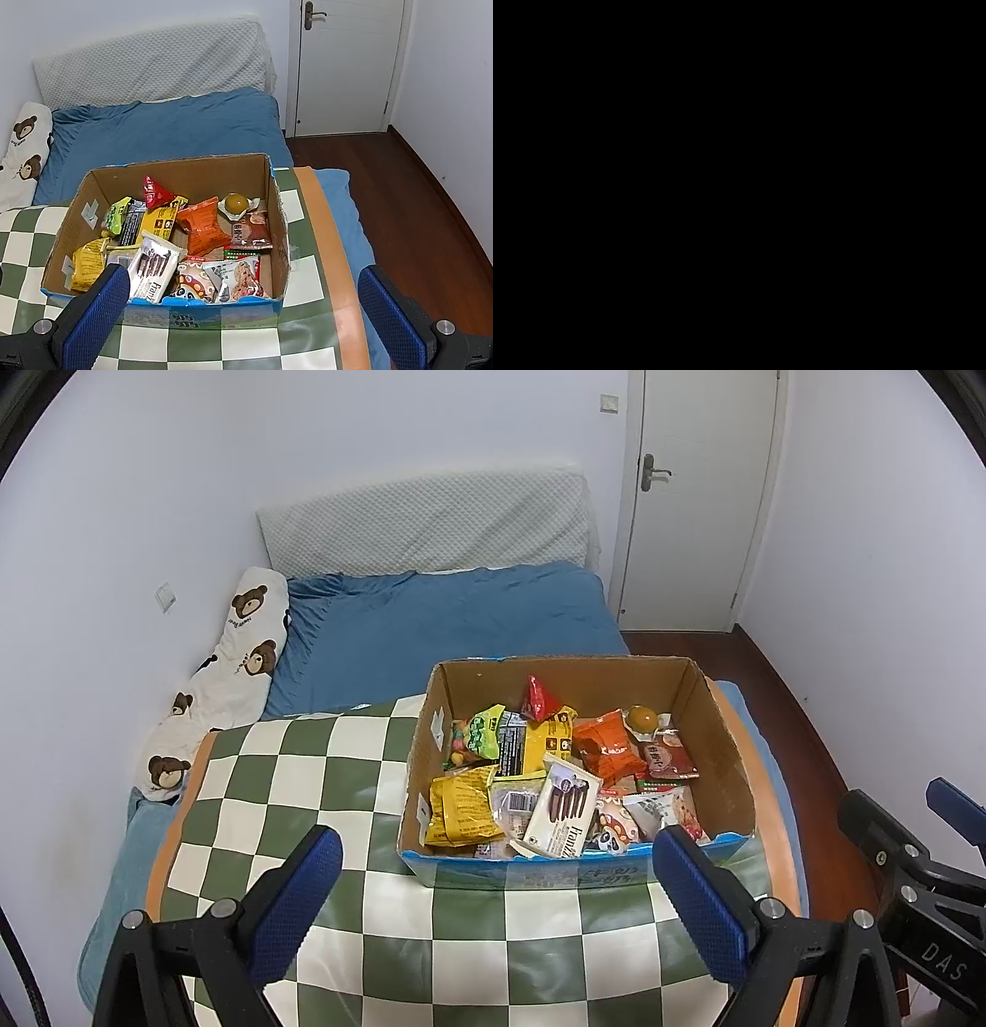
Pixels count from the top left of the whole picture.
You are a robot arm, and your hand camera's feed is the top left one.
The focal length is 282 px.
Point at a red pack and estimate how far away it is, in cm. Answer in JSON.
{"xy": [156, 191], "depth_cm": 47.7}
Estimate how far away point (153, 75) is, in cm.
158.0
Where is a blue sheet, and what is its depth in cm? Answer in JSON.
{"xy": [163, 132], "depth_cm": 136.9}
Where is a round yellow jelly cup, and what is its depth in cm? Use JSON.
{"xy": [237, 203], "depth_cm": 48.9}
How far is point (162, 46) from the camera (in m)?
1.484
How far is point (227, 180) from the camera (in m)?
0.491
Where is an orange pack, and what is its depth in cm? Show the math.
Position in the image: (202, 226)
Endpoints: (195, 204), (211, 251)
Size in pixels = sqrt((211 - 195)**2 + (251 - 204)**2) = 50 px
Actual size ~ 8.5 cm
Depth = focal length * actual size / size in pixels = 282 * 8.5 / 50 = 47.9 cm
